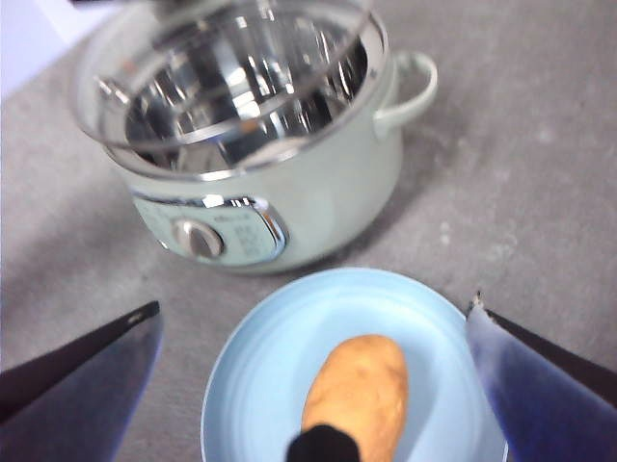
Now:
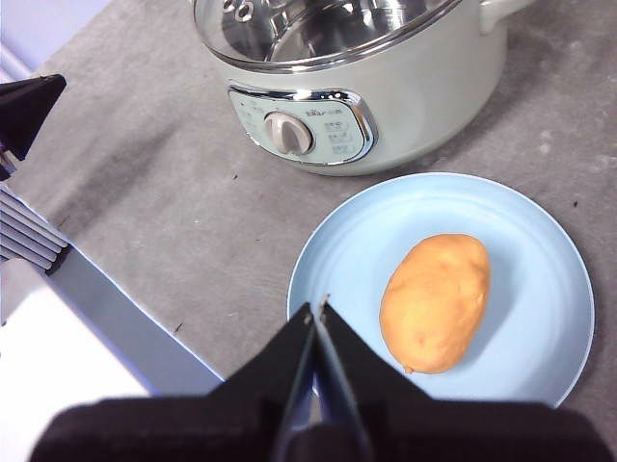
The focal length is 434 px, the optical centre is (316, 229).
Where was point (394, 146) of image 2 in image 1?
[306, 246]
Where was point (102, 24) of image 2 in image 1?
[3, 118]
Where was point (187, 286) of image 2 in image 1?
hidden
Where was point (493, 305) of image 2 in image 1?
[414, 405]
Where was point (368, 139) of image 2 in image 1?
[280, 241]
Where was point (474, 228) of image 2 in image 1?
[390, 323]
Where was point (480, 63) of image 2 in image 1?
[379, 166]
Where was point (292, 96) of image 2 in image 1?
[198, 203]
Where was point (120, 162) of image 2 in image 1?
[13, 266]
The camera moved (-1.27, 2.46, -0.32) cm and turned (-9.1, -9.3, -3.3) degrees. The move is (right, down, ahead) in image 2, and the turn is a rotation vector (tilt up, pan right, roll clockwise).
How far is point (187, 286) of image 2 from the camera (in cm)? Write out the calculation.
In image 1: hidden, so can't triangulate
Depth ≈ 39.3 cm
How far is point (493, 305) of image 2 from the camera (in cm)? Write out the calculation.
In image 1: (414, 405)
Lens distortion: small
With the camera's turn undone = (414, 405) rotated by (9.1, 9.3, 3.3) degrees = (476, 343)
Disparity in y = 343 - 305 = 38 px
Pixels from centre = 343 - 229 = 114 px
Depth = (focal length * move down - pixels from centre * move ahead) / disparity = (434 * 2.46 - 114 * (-0.32)) / 38 = (1067.64 - (-36.48)) / 38 = 1104.12 / 38 = 29.1 cm
